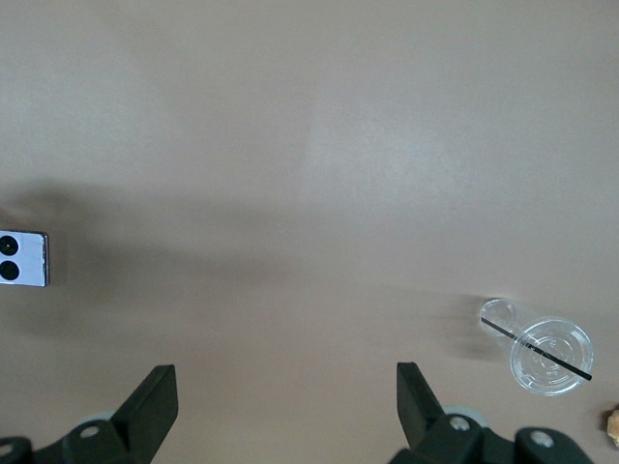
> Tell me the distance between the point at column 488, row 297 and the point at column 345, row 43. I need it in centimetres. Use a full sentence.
The straight-line distance between the point at column 488, row 297 and the point at column 345, row 43 is 44.1 centimetres.
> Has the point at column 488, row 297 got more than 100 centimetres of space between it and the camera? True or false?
False
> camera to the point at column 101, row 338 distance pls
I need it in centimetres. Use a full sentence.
The distance from the camera to the point at column 101, row 338 is 60.9 centimetres.
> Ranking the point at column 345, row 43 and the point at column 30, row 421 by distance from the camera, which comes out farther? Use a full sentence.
Of the point at column 345, row 43 and the point at column 30, row 421, the camera is farther from the point at column 30, row 421.
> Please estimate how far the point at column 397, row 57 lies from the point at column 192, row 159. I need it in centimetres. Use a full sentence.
The point at column 192, row 159 lies at a distance from the point at column 397, row 57 of about 33.8 centimetres.
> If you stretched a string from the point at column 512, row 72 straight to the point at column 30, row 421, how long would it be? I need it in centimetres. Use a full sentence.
The estimated distance from the point at column 30, row 421 to the point at column 512, row 72 is 95.5 centimetres.
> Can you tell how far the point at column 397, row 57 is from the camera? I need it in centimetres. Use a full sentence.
The camera is separated from the point at column 397, row 57 by 53.8 centimetres.
